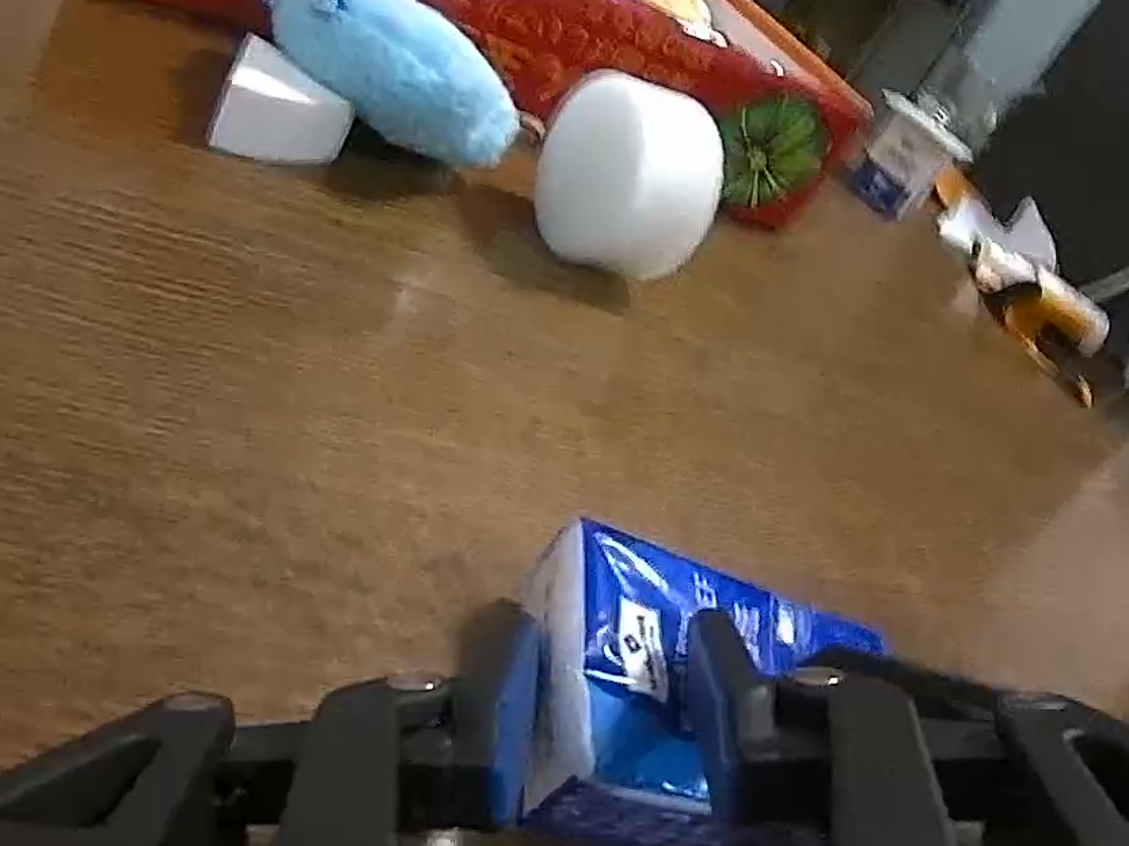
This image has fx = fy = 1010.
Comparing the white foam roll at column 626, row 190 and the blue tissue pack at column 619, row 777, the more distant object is the white foam roll.
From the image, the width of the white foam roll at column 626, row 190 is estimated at 57 millimetres.
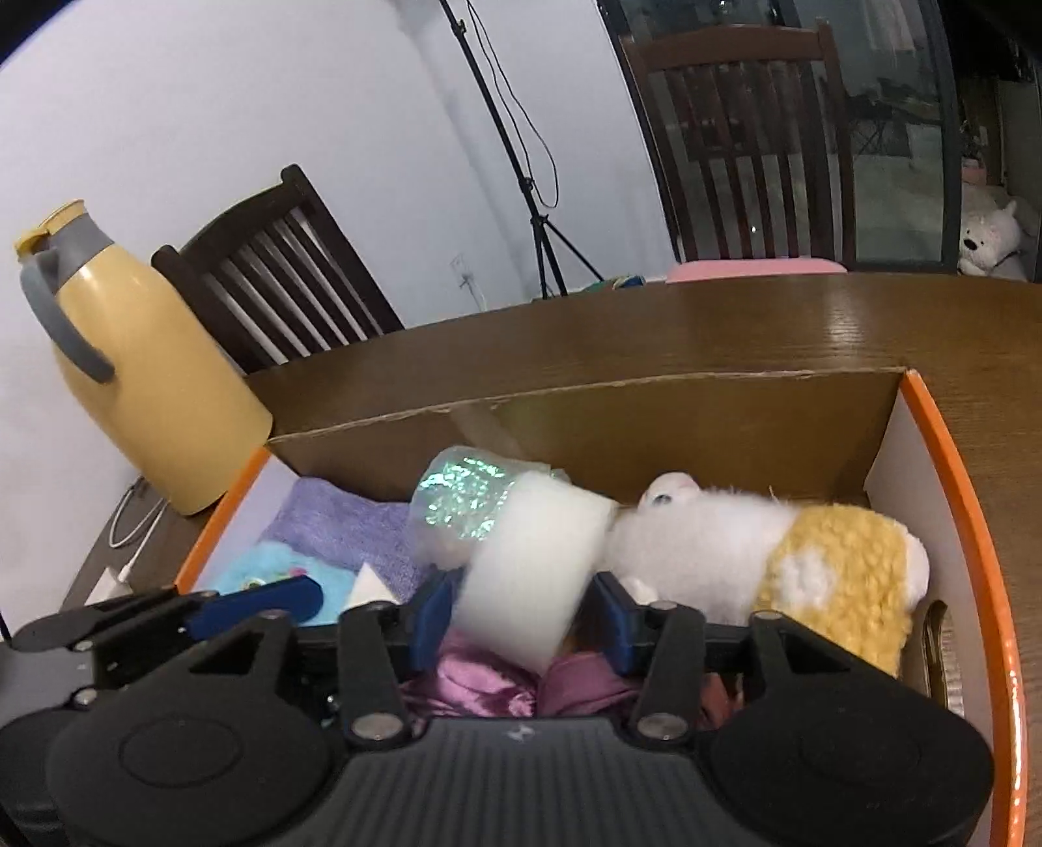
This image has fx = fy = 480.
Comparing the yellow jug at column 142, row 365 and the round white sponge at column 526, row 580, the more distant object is the yellow jug.
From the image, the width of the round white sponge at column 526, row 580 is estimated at 30 millimetres.
